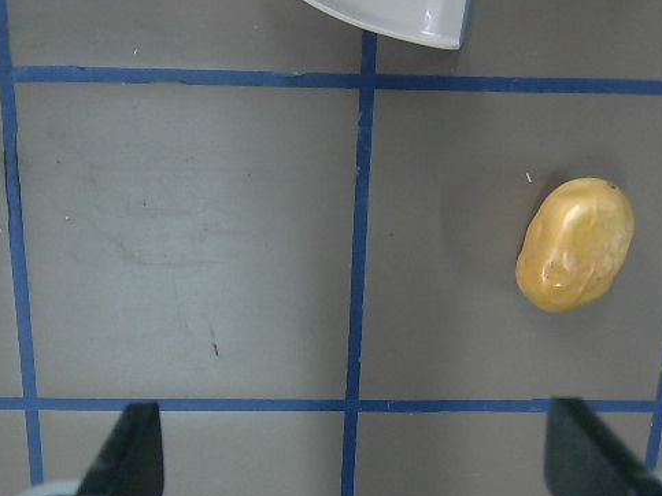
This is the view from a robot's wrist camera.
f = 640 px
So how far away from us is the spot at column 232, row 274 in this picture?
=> 456 mm
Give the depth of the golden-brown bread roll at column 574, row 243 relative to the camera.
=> 414 mm
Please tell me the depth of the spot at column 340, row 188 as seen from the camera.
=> 447 mm
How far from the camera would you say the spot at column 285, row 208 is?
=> 447 mm
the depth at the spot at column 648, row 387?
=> 499 mm
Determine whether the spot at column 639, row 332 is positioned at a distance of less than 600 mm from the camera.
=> Yes
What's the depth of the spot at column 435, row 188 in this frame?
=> 451 mm
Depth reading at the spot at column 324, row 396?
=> 483 mm
